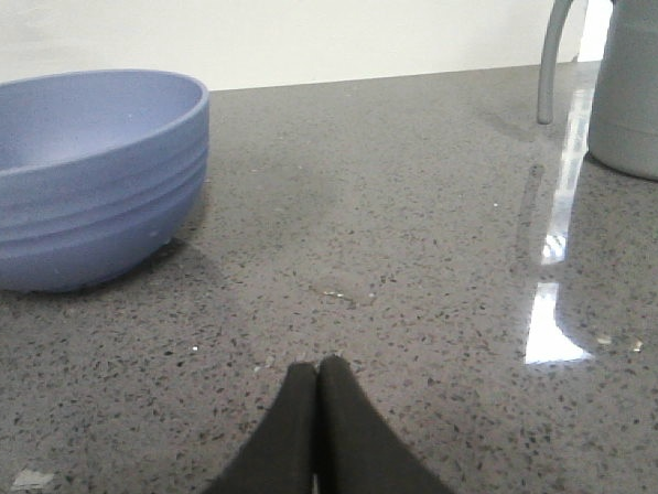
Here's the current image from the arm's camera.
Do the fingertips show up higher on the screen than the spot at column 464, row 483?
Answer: yes
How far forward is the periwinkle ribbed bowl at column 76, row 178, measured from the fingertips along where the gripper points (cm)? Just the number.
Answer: 8.7
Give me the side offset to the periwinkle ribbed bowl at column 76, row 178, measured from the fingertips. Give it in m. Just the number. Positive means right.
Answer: -0.084
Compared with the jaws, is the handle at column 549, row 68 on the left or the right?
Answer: right
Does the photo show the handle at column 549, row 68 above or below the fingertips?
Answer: above
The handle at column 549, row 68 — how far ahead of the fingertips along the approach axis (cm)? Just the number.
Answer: 24.5
